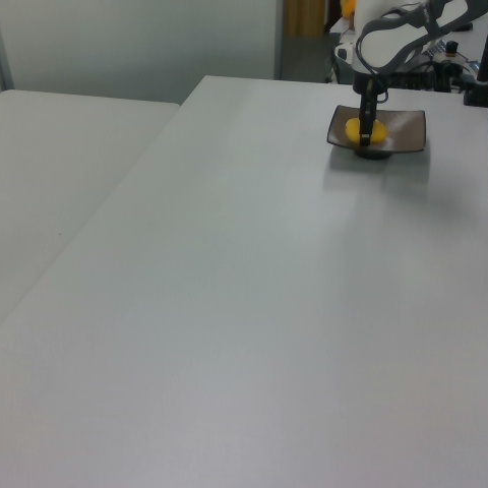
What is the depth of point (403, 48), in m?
1.11
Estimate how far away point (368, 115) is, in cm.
132.8
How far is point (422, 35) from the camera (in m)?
1.08
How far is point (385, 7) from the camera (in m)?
1.20
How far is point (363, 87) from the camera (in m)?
1.32
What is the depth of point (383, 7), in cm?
120.0
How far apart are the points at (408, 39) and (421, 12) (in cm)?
5.0
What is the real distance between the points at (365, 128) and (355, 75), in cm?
11.9
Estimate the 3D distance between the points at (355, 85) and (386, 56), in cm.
20.8
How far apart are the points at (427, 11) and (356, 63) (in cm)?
25.2
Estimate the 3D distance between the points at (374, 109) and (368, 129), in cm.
4.6
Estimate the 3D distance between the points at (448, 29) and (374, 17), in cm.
20.2
